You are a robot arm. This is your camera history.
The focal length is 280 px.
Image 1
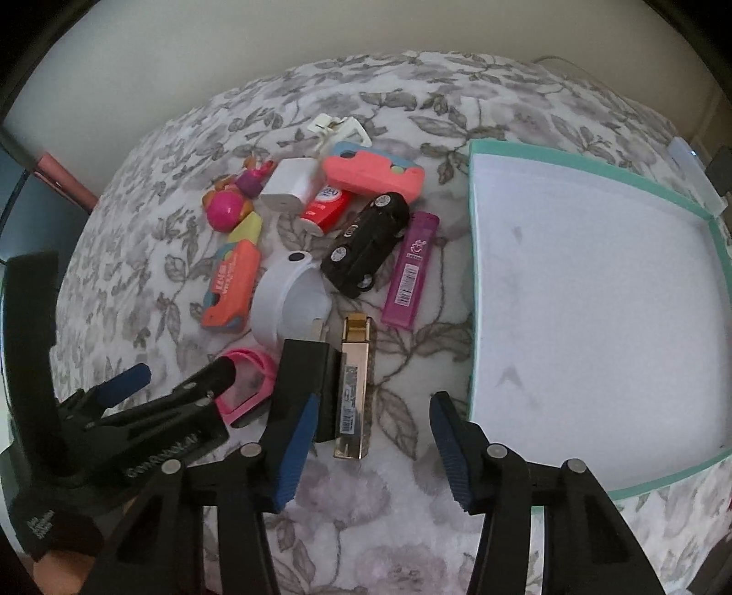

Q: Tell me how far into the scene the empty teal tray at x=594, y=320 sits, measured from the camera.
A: 5.5 in.
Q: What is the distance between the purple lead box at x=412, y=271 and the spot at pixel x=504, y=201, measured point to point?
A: 3.6 in.
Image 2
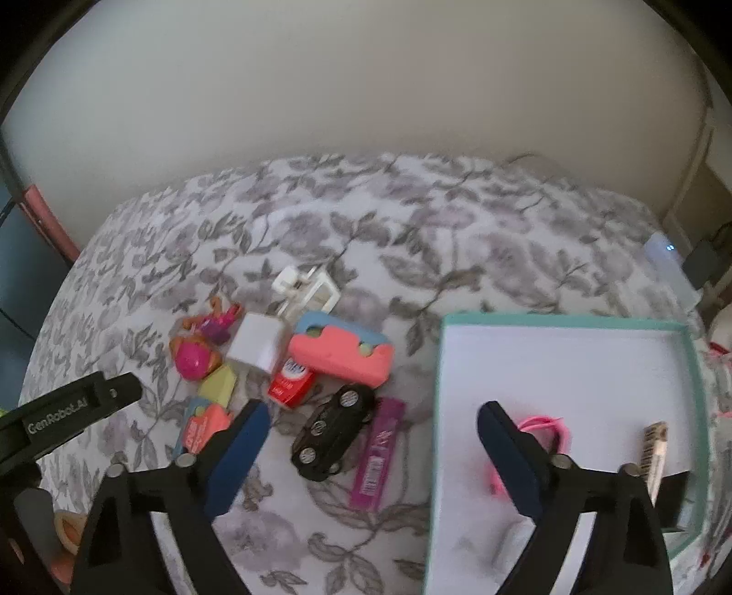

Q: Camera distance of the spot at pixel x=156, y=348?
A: 9.5 in.
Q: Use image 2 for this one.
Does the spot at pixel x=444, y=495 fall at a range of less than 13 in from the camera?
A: Yes.
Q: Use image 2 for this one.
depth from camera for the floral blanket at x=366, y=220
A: 11.5 in.
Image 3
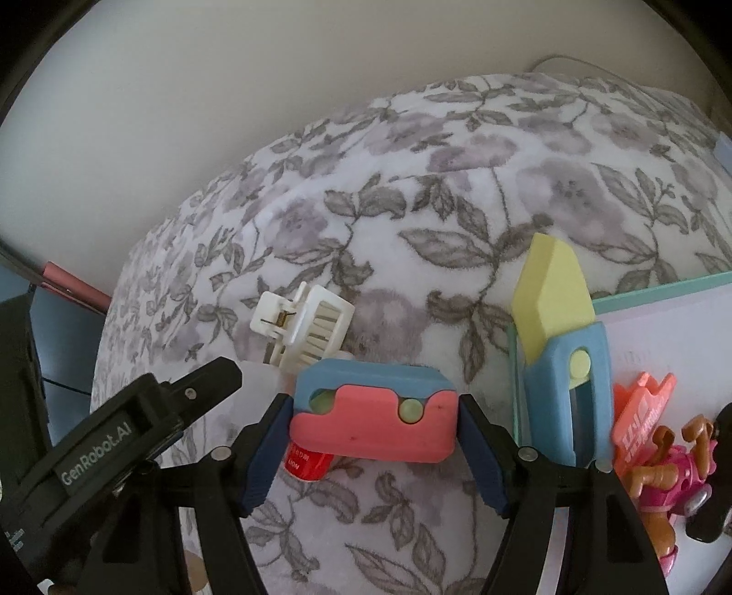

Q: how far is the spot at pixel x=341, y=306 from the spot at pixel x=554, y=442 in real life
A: 5.1 in.
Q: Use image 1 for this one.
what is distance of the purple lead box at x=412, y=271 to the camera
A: 6.6 in.
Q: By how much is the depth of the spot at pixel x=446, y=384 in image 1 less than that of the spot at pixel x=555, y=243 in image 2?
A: 3.8 in.
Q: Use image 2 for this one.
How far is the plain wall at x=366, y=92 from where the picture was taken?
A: 12.5 in.
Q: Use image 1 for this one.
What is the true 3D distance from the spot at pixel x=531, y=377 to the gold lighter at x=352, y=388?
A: 4.1 in.
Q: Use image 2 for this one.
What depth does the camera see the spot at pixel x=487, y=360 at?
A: 7.8 in.
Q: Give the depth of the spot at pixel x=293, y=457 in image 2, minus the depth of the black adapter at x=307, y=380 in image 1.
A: 0.9 in.
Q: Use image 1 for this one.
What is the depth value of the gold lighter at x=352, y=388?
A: 5.8 in.
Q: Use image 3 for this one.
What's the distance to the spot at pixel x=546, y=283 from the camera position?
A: 3.3 in.
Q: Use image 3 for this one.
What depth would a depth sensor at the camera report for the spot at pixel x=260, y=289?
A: 8.5 in.
